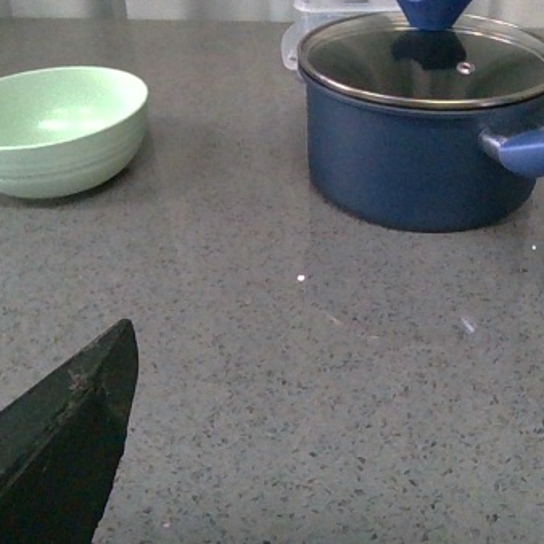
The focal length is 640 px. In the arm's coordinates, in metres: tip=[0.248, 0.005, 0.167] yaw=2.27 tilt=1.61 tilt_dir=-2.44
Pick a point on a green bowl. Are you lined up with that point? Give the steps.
Green bowl: at (15, 131)
Going straight down, the gripper lands: below the image
Offset right in the image ~ -0.245 m
Offset up in the image ~ 0.350 m
Image right, in the arm's axes = (cos(yaw), sin(yaw)) = (cos(2.27), sin(2.27)) = (-0.644, 0.765)
Image up, in the arm's axes = (-sin(yaw), cos(yaw)) = (-0.765, -0.644)
Move = offset right * image right + offset up * image up = -0.245 * (-0.644, 0.765) + 0.350 * (-0.765, -0.644) = (-0.110, -0.413) m
New position = tip + move = (0.248, 0.005) + (-0.110, -0.413) = (0.138, -0.408) m
Length of the move = sqrt((-0.110)**2 + (-0.413)**2) = 0.427 m
Lined up (within 0.02 m)? 0.427 >= 0.02, so no
